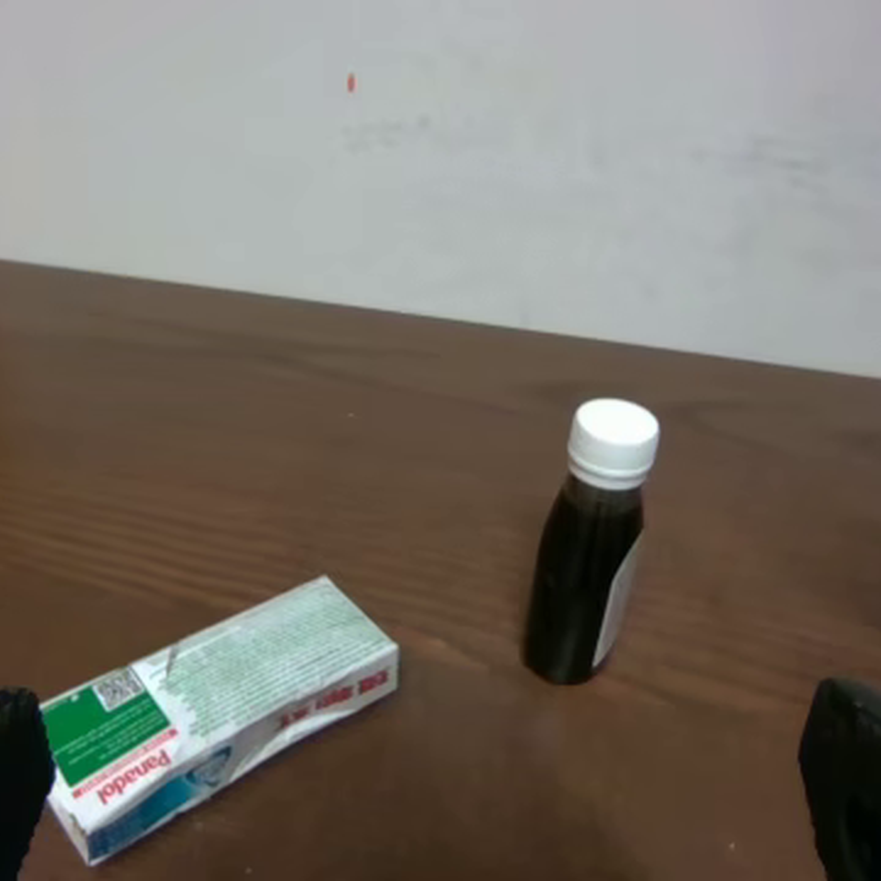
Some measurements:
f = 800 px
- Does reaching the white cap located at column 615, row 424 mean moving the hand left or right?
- right
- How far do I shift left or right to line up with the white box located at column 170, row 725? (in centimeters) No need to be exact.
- left 8 cm
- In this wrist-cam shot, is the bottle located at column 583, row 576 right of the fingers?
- yes
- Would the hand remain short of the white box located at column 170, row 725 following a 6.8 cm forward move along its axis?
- yes
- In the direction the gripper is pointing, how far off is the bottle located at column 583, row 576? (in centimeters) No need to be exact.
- roughly 17 cm
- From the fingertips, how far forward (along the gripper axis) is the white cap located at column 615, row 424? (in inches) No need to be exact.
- roughly 7 in
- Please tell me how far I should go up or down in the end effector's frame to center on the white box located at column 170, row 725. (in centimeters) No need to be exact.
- down 12 cm
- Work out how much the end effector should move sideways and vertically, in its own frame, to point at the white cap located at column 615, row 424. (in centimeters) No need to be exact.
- right 7 cm; down 4 cm
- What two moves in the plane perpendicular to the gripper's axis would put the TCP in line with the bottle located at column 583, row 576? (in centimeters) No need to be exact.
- right 6 cm; down 10 cm
